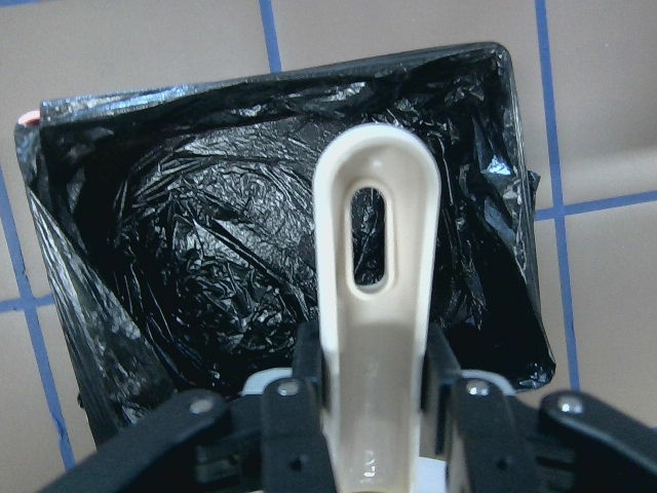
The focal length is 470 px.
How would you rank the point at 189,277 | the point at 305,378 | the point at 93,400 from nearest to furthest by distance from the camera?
the point at 305,378, the point at 93,400, the point at 189,277

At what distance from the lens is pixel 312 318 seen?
0.39 metres

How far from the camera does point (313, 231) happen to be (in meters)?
0.39

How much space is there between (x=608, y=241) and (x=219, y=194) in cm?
35.4

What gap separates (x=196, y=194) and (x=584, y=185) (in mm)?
342

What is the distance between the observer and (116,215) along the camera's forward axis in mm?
347

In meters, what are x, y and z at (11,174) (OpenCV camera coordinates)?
(-0.263, -0.058, 0.387)

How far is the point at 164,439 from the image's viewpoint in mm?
91

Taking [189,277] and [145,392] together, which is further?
[189,277]

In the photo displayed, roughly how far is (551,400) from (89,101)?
281 millimetres

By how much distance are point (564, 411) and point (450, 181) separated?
27.1 centimetres

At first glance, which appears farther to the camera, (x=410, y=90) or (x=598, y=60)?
(x=598, y=60)

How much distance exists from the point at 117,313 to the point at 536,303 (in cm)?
28.7

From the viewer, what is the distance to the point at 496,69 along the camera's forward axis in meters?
0.31

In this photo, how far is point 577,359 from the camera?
456mm

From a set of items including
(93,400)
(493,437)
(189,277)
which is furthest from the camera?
(189,277)

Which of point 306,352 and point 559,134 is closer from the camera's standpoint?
point 306,352

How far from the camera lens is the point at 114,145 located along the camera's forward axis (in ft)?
1.02

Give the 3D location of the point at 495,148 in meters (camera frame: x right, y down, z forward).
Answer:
(0.113, -0.067, 0.330)

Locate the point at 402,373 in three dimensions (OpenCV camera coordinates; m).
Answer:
(0.023, 0.041, 0.154)

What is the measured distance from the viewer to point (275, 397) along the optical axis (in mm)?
105

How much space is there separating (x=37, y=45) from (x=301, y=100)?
0.23 m

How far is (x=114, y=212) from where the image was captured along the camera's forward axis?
0.34 m
